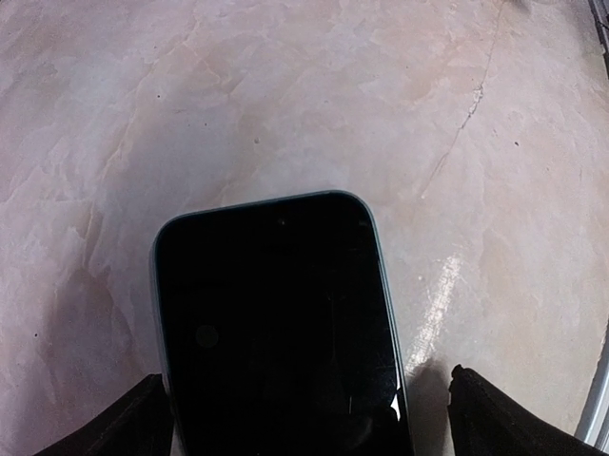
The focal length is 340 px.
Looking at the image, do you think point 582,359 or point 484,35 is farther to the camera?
point 484,35

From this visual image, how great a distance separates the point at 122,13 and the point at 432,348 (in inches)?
8.80

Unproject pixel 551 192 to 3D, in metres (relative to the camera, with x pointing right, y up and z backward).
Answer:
(0.109, 0.016, -0.121)

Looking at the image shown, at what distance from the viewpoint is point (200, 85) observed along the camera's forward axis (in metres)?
0.129

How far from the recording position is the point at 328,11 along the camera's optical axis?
143 millimetres

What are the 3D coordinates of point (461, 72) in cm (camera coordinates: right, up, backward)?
(7.3, 7.4, -13.5)

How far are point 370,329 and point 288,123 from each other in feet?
0.263

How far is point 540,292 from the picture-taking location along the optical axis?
109mm

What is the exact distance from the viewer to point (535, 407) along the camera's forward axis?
0.317 ft

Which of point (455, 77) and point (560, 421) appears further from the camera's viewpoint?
point (455, 77)

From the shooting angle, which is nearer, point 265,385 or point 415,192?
point 265,385

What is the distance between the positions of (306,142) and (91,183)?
0.289 ft

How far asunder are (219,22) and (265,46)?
3.1cm

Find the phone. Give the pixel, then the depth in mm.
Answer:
[276,323], 96 mm

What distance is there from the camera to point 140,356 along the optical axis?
100mm

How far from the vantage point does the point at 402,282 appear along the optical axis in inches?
4.30

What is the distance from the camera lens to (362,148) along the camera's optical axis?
122 mm

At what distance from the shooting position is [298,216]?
0.348 ft
